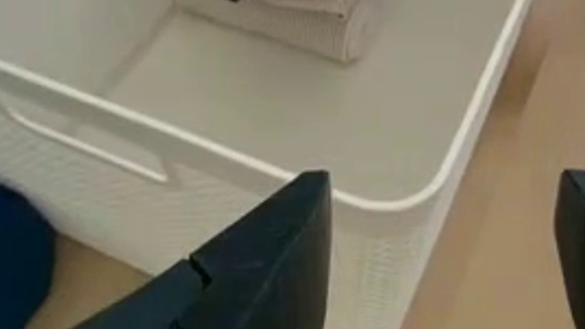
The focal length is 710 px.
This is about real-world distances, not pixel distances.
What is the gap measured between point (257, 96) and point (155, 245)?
0.575 ft

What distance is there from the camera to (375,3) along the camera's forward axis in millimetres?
566

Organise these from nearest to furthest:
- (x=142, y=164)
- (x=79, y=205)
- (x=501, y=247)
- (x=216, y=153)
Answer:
(x=216, y=153) → (x=142, y=164) → (x=79, y=205) → (x=501, y=247)

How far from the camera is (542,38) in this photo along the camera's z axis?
550 millimetres

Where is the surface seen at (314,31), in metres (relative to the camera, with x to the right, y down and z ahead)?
(0.017, -0.099, 0.519)

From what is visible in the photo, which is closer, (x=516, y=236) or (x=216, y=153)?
(x=216, y=153)

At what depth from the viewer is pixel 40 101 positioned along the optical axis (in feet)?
0.911

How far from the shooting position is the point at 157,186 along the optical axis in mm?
303

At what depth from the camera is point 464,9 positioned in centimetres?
55.9

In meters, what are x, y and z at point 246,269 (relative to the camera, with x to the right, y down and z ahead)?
(-0.004, 0.011, 0.075)

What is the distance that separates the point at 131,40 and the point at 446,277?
0.287m

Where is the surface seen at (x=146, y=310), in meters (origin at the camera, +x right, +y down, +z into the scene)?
(-0.013, 0.013, 0.068)

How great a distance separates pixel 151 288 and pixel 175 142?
0.184m

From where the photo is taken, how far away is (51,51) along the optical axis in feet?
1.509

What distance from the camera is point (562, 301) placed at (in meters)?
0.432

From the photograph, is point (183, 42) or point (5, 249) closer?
point (5, 249)

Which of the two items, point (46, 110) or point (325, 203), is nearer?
point (325, 203)

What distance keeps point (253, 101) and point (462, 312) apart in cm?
21.1

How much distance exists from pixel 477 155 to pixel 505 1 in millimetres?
151

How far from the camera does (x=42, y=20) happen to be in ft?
1.465

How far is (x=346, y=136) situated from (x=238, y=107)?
0.274ft

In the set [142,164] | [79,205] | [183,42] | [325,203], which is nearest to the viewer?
[325,203]

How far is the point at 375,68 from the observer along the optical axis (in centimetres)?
53.0
